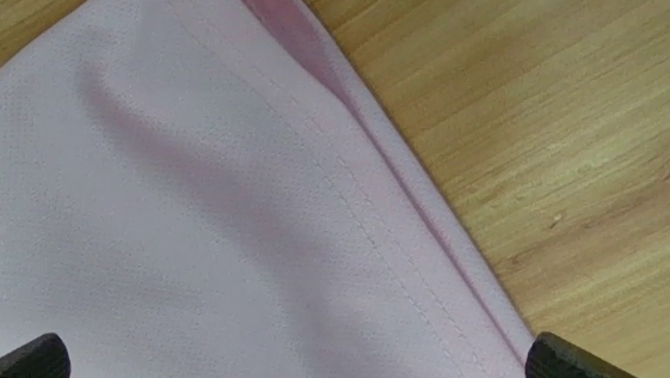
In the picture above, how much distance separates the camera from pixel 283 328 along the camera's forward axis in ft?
0.767

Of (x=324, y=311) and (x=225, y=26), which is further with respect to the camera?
(x=324, y=311)

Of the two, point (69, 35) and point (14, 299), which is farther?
point (14, 299)

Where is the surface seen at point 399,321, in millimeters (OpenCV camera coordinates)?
(19, 40, 231)

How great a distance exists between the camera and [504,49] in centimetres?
21.0

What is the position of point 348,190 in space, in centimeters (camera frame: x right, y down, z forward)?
(0.4, 0.1, 22.2)

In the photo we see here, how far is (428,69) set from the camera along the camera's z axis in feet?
0.696

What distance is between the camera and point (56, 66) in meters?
0.212

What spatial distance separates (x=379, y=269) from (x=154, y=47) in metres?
0.089

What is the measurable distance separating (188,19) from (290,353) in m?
0.103

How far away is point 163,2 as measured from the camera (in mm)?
204

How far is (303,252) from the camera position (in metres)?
0.227

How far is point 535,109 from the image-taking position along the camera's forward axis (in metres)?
0.213

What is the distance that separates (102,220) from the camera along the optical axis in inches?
8.99

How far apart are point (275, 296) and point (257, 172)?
3.8cm

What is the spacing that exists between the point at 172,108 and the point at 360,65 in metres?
0.053

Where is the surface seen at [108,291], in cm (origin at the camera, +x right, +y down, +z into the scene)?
(-7.1, 3.2, 23.5)

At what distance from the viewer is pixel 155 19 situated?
0.675ft

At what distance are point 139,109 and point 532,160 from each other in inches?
4.33

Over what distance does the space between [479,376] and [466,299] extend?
0.084ft
